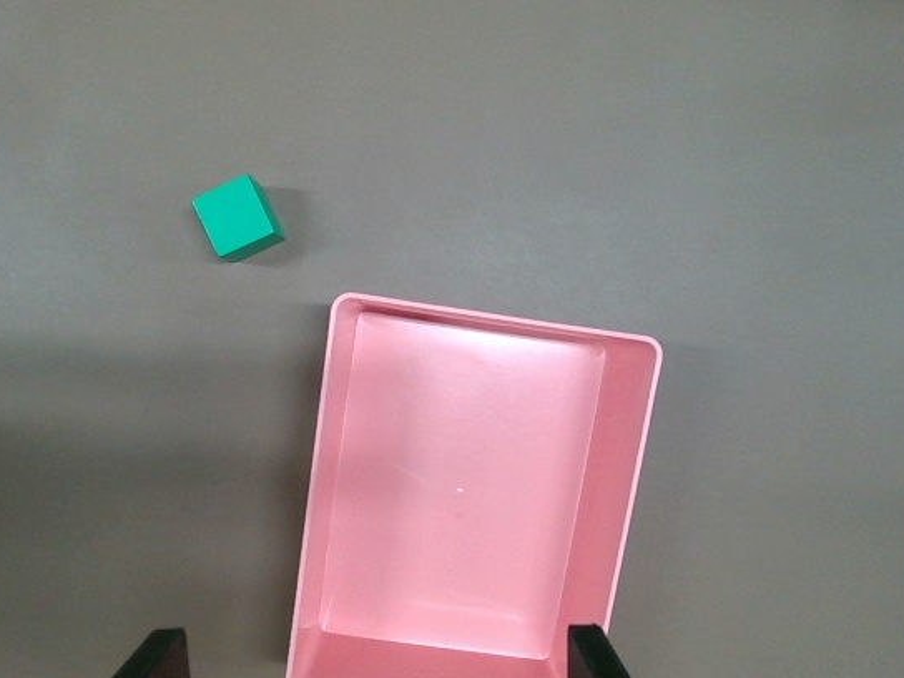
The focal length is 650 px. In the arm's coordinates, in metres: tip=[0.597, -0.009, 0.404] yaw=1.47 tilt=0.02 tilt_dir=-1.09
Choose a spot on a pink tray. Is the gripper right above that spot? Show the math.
Pink tray: pixel (477, 452)
Spot straight below the gripper: (409, 412)
Error right in the picture ≈ 0.059 m
Error up in the picture ≈ -0.037 m
Picture right, in the arm's axes = (cos(yaw), sin(yaw)) = (cos(1.47), sin(1.47)) = (0.101, 0.995)
Picture up, in the arm's axes = (-sin(yaw), cos(yaw)) = (-0.995, 0.101)
Move = error right × picture right + error up × picture up = 0.059 × (0.101, 0.995) + (-0.037) × (-0.995, 0.101) = (0.043, 0.055) m
Goal = tip + move = (0.597, -0.009) + (0.043, 0.055) = (0.640, 0.046) m
Distance to move = √(0.043² + 0.055²) = 0.070 m
Lined up (within 0.02 m)? 0.070 ≥ 0.02, so no
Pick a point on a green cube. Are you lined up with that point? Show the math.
Green cube: pixel (238, 216)
Spot straight below the gripper: (409, 412)
Error right in the picture ≈ -0.130 m
Error up in the picture ≈ 0.162 m
Picture right, in the arm's axes = (cos(yaw), sin(yaw)) = (cos(1.47), sin(1.47)) = (0.101, 0.995)
Picture up, in the arm's axes = (-sin(yaw), cos(yaw)) = (-0.995, 0.101)
Move = error right × picture right + error up × picture up = -0.130 × (0.101, 0.995) + 0.162 × (-0.995, 0.101) = (-0.174, -0.113) m
Goal = tip + move = (0.597, -0.009) + (-0.174, -0.113) = (0.423, -0.122) m
Distance to move = √((-0.174)² + (-0.113)²) = 0.207 m
Lined up (within 0.02 m)? 0.207 ≥ 0.02, so no
